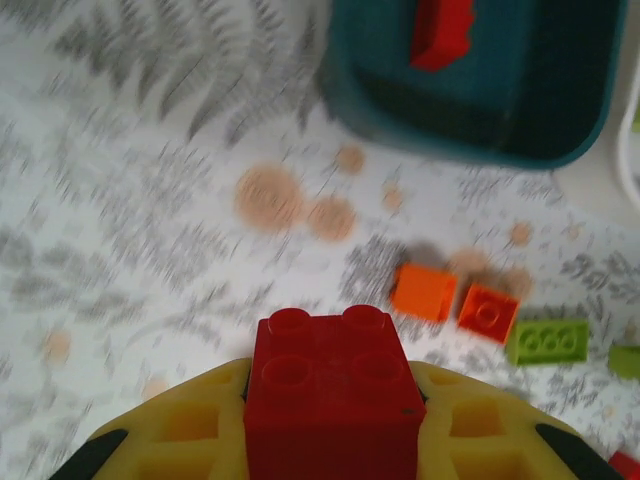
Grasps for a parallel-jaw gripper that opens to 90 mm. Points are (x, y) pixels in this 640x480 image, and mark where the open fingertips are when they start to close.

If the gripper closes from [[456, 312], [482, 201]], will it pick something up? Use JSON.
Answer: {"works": false, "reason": "slips"}

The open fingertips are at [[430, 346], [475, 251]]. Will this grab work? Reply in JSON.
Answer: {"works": false, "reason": "slips"}

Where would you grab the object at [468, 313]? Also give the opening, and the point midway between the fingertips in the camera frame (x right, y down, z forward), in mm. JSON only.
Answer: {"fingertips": [[465, 365], [495, 257]], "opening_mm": 77, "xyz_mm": [108, 48, 266]}

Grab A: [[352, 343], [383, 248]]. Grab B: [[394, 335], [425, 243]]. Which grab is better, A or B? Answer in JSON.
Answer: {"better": "B", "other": "misses"}

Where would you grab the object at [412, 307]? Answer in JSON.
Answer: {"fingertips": [[383, 323], [439, 255]]}

